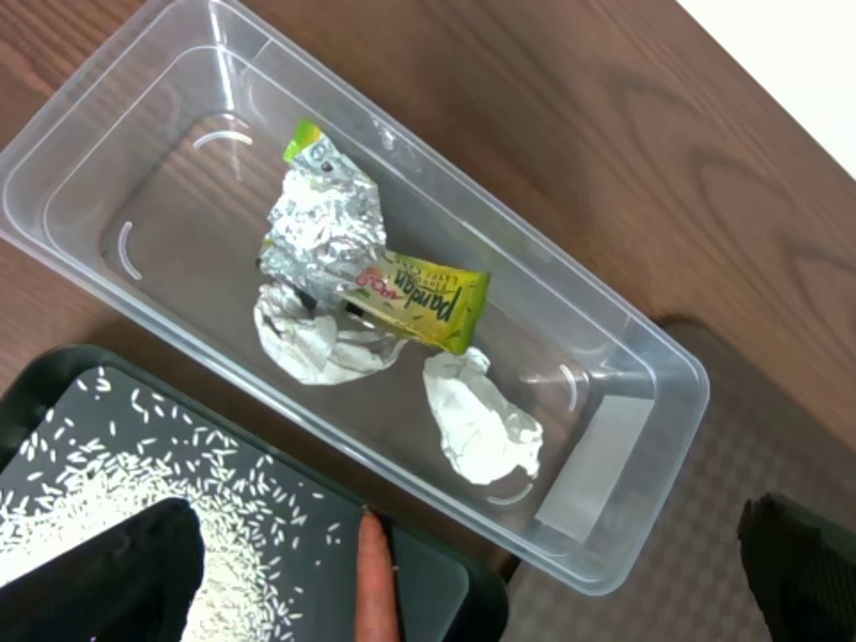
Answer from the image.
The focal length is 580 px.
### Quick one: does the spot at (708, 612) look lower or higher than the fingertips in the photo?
lower

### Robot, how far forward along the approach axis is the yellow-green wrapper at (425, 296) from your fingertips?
~22.5 centimeters

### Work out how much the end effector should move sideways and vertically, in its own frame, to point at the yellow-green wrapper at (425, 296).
2.3 centimeters left, then 5.7 centimeters down

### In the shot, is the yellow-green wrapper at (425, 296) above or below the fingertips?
above

